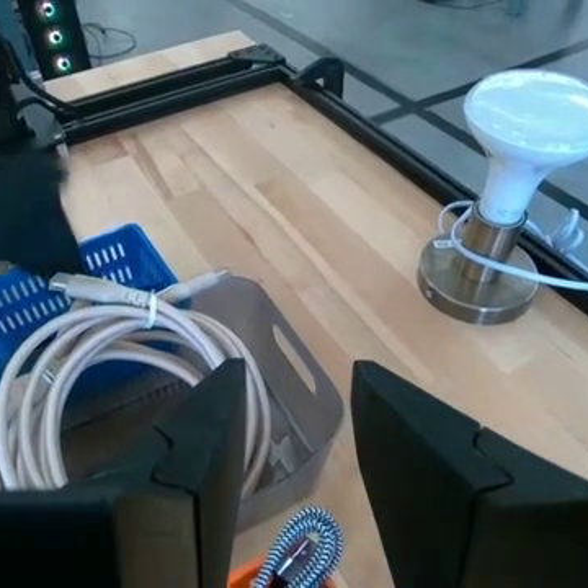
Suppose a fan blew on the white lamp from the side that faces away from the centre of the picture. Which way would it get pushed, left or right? Left
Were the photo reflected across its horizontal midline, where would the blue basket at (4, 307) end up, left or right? Left
